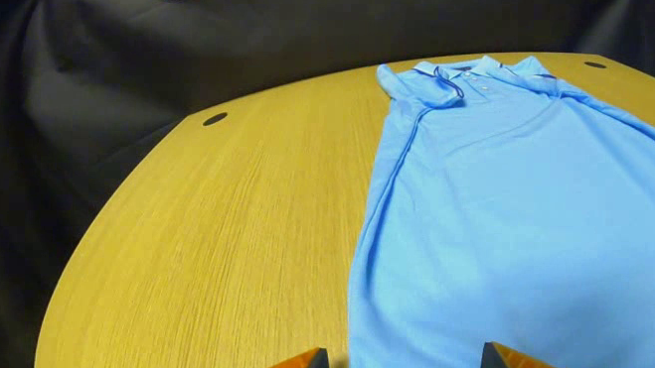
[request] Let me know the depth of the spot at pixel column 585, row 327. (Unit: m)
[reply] approximately 0.105 m
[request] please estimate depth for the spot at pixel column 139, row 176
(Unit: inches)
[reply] approximately 18.1 in
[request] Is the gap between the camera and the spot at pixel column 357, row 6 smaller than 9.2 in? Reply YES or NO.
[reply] NO
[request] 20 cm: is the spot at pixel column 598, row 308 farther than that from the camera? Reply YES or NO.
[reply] NO
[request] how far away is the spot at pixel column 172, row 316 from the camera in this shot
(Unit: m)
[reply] approximately 0.193 m
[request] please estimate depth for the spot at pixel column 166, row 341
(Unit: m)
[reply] approximately 0.174 m
